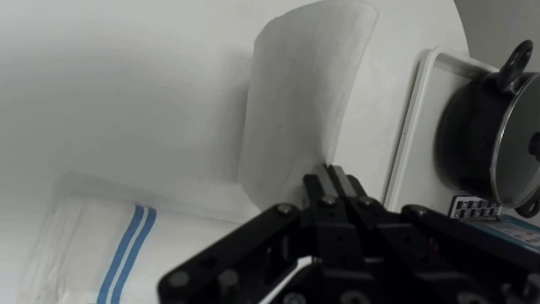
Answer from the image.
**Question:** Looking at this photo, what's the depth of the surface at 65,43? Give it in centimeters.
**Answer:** 29.3 centimeters

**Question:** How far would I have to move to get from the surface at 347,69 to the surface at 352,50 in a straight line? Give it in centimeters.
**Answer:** 1.0 centimeters

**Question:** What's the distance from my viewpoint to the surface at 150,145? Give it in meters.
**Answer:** 0.351 meters

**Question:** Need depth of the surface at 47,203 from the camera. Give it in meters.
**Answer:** 0.317 meters

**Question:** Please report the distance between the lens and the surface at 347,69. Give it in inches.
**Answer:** 6.5 inches

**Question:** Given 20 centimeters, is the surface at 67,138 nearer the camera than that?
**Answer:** no

